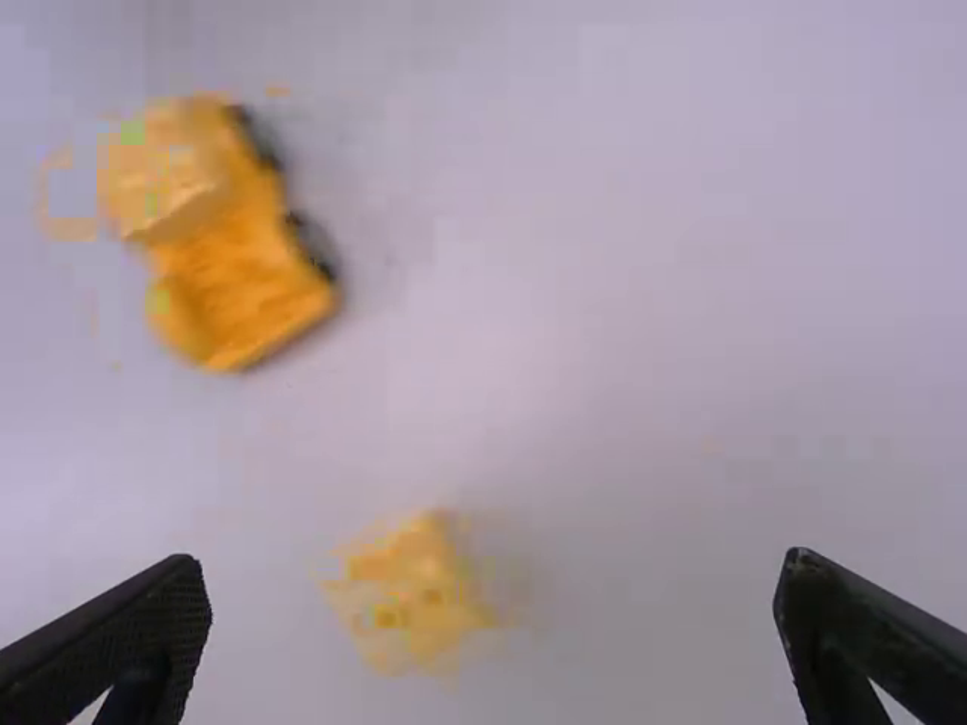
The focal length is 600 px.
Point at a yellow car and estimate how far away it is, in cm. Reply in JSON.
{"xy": [189, 180], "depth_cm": 19.4}
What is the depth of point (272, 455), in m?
0.219
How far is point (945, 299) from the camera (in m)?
0.189
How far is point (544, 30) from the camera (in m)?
0.220
